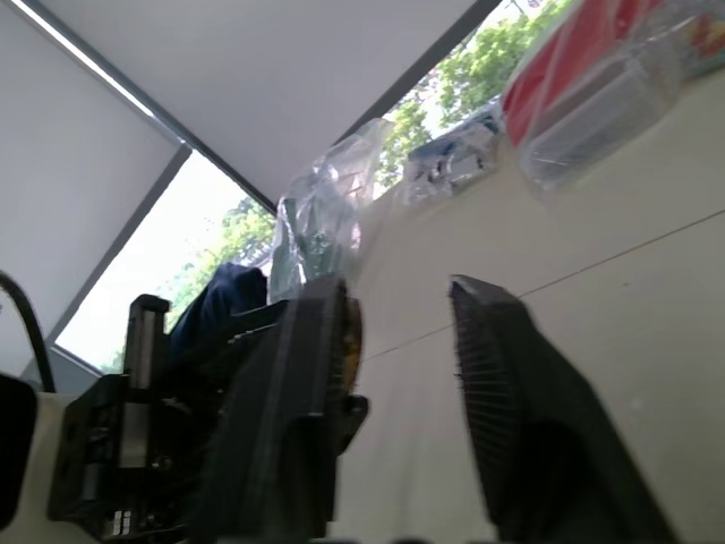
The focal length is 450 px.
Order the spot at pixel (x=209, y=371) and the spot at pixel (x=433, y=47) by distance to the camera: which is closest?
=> The spot at pixel (x=209, y=371).
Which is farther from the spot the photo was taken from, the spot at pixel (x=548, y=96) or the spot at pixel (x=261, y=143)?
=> The spot at pixel (x=261, y=143).
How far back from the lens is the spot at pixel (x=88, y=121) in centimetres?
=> About 90.3cm.
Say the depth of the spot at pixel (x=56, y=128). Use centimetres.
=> About 91.1cm.
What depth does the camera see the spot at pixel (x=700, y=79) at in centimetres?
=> About 29.2cm.
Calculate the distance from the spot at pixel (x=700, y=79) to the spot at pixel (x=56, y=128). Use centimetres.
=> About 106.1cm.
